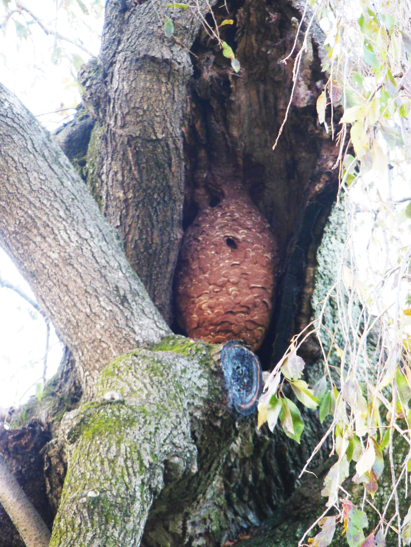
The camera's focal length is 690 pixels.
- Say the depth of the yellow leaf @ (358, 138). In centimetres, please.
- It's about 111.1 centimetres away.
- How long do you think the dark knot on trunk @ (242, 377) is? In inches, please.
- I'd put the dark knot on trunk @ (242, 377) at 6.6 inches.
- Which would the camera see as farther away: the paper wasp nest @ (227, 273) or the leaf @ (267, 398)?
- The paper wasp nest is the more distant one.
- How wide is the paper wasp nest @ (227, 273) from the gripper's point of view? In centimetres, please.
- About 26.2 centimetres across.
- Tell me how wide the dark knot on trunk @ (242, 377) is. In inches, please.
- Best guess: 3.2 inches.
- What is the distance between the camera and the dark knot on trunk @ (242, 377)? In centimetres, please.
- Roughly 151.1 centimetres from the viewpoint.
